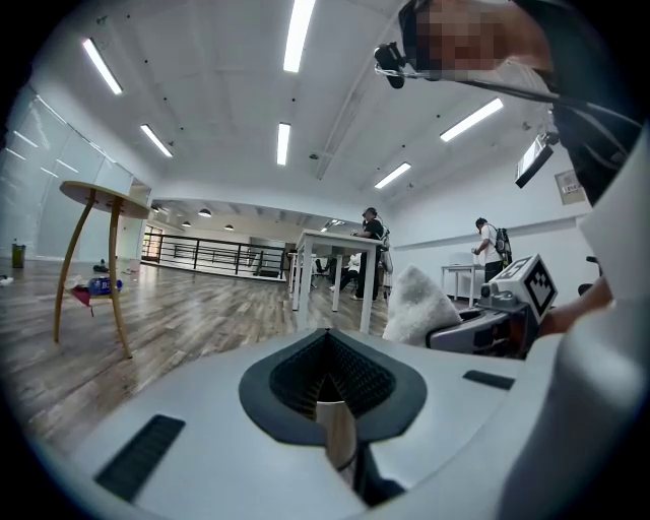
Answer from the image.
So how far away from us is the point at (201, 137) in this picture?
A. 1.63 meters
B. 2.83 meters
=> B. 2.83 meters
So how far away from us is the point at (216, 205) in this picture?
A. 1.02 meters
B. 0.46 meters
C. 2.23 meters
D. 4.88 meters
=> D. 4.88 meters
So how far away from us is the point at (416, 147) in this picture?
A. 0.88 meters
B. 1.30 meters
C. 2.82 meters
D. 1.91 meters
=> C. 2.82 meters
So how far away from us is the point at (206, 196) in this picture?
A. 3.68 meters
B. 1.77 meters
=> A. 3.68 meters
